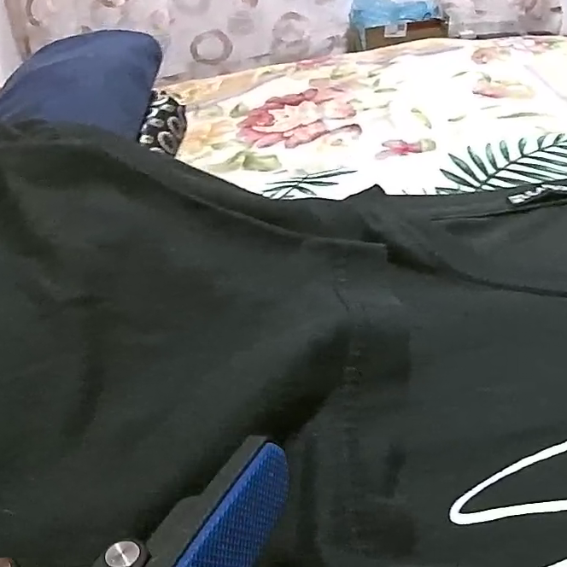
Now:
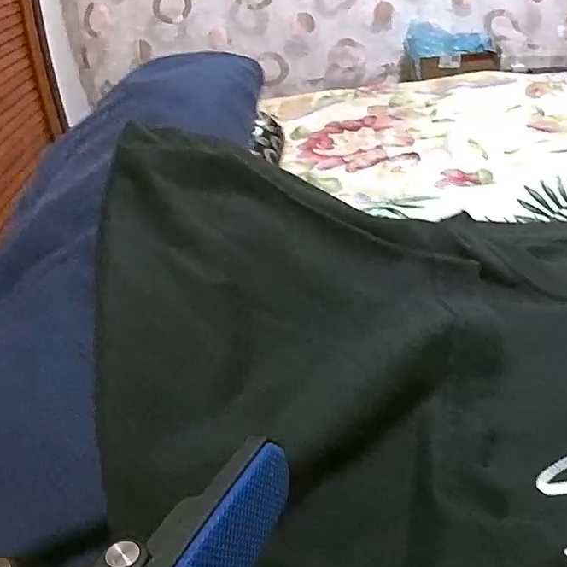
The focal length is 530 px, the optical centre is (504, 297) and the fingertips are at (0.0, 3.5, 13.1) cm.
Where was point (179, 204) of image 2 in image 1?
[37, 208]
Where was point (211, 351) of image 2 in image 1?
[64, 380]
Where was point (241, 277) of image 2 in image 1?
[103, 286]
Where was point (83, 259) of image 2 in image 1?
out of view
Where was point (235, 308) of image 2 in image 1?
[95, 325]
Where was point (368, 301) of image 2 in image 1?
[255, 300]
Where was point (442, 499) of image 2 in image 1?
[333, 541]
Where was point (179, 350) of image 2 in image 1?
[29, 382]
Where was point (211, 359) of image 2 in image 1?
[64, 389]
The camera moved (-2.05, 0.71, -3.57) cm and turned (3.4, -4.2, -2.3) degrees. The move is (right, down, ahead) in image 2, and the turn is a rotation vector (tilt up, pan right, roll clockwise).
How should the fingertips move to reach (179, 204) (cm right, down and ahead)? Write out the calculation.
Same point in image 1: (37, 208)
Lens distortion: too large to triangulate
Depth ≈ 16.4 cm
Right of the camera ≈ -11.8 cm
Down from the camera ≈ -3.4 cm
Offset = (right, down, depth) − fingertips = (-11.8, -3.4, 16.4) − (0.0, 3.5, 13.1) = (-11.8, -6.9, 3.3) cm
If I closed now, would that point be between the fingertips? no
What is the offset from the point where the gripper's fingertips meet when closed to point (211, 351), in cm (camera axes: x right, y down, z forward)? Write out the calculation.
Same point in image 1: (64, 380)
Lens distortion: too large to triangulate
Depth ≈ 14.7 cm
Right of the camera ≈ -9.2 cm
Down from the camera ≈ 1.7 cm
Offset = (right, down, depth) − fingertips = (-9.2, 1.7, 14.7) − (0.0, 3.5, 13.1) = (-9.2, -1.8, 1.6) cm
If I closed now, would that point be between the fingertips? no
